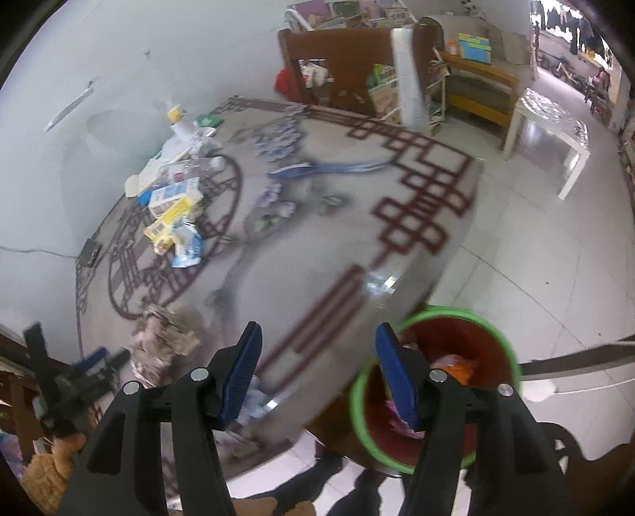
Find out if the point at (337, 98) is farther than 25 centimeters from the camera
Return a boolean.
True
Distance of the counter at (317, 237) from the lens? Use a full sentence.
The camera sees the counter at (317, 237) at a depth of 32.1 centimeters.
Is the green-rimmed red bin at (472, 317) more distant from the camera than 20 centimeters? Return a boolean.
True
